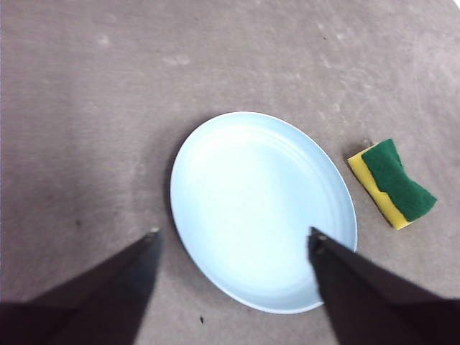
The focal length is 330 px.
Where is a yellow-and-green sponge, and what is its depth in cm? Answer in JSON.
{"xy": [401, 199], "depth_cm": 40.5}
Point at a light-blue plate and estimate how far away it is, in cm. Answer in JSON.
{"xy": [253, 182], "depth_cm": 34.8}
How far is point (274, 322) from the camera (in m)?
0.29
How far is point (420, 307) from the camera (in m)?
0.07
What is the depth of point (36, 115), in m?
0.28
